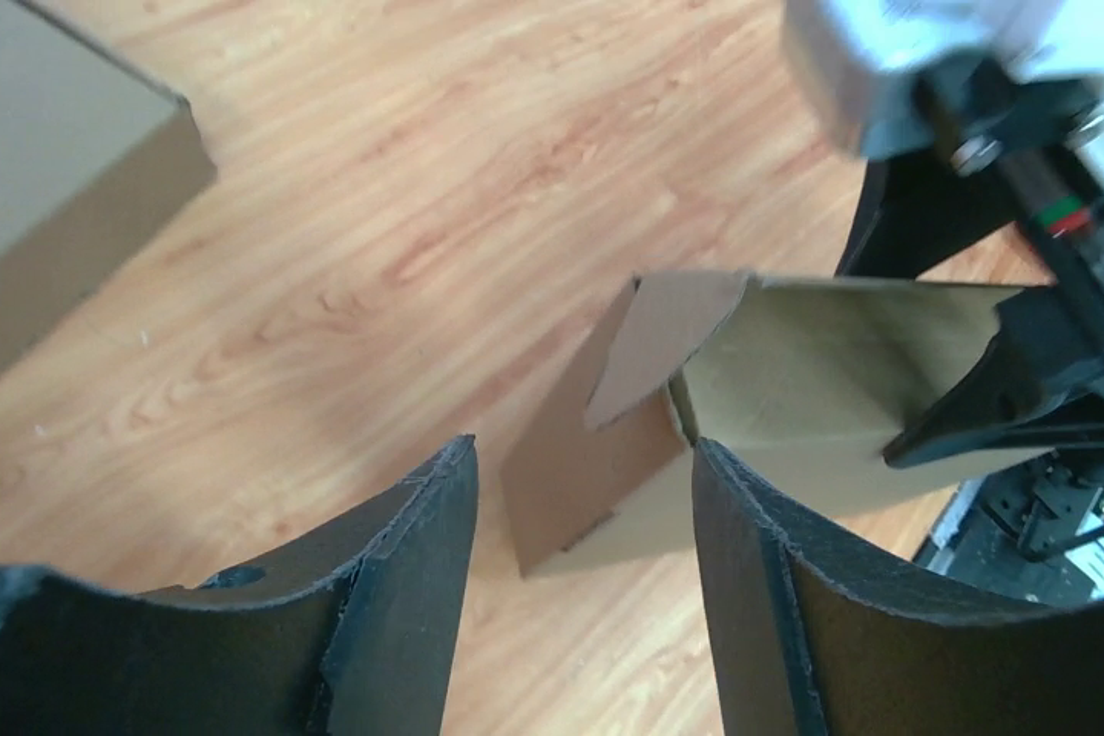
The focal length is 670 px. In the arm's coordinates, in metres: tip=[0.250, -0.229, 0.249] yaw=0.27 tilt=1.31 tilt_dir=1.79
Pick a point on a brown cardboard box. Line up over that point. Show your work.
Brown cardboard box: at (69, 161)
Where the gripper would land: (484, 577)
Gap right in the picture ≈ -0.221 m
Gap up in the picture ≈ 0.175 m
Picture right, in the arm's axes = (cos(yaw), sin(yaw)) = (cos(0.27), sin(0.27)) = (0.964, 0.267)
Picture up, in the arm's axes = (-sin(yaw), cos(yaw)) = (-0.267, 0.964)
Move = gap right * picture right + gap up * picture up = -0.221 * (0.964, 0.267) + 0.175 * (-0.267, 0.964) = (-0.260, 0.110) m
Goal = tip + move = (0.250, -0.229) + (-0.260, 0.110) = (-0.010, -0.119) m
Length of the move = sqrt((-0.260)^2 + 0.110^2) = 0.282 m
Lined up before the move (within 0.02 m)? 0.282 >= 0.02, so no
